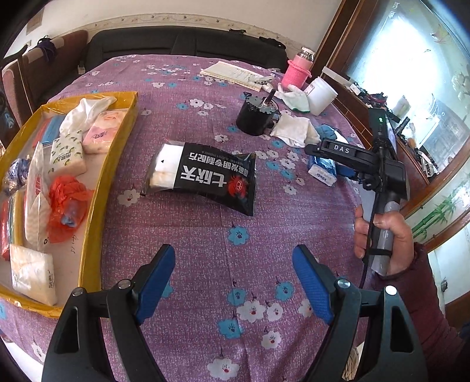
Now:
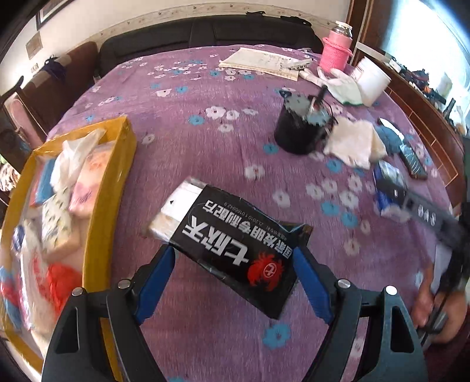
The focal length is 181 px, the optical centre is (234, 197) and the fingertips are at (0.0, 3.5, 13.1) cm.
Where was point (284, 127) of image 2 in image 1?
[243, 115]
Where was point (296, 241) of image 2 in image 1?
[248, 165]
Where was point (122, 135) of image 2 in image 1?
[134, 102]
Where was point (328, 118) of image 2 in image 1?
[274, 111]
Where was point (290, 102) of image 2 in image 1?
[249, 99]
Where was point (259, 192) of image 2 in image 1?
[223, 148]
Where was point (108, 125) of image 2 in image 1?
[120, 95]
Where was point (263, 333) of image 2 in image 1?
[227, 233]
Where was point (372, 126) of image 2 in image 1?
[308, 120]
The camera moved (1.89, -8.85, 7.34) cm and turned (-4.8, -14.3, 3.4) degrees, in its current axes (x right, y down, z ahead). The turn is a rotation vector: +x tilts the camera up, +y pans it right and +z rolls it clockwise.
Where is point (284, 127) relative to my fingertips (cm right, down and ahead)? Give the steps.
In image 1: (243, 115)
Lens distortion: too large to triangulate
Depth by eye ≈ 19.1 cm
Right of the camera ≈ 5.8 cm
Down from the camera ≈ -8.1 cm
Offset = (right, down, depth) - fingertips = (5.8, -8.1, 19.1) - (0.0, 3.5, 13.1) = (5.8, -11.6, 6.0) cm
Between the fingers? no
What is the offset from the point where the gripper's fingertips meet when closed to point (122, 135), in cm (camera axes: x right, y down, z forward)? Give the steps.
In image 1: (134, 102)
Lens distortion: too large to triangulate
Depth by eye ≈ 16.5 cm
Right of the camera ≈ -12.4 cm
Down from the camera ≈ -6.9 cm
Offset = (right, down, depth) - fingertips = (-12.4, -6.9, 16.5) - (0.0, 3.5, 13.1) = (-12.4, -10.4, 3.4) cm
Between the fingers? no
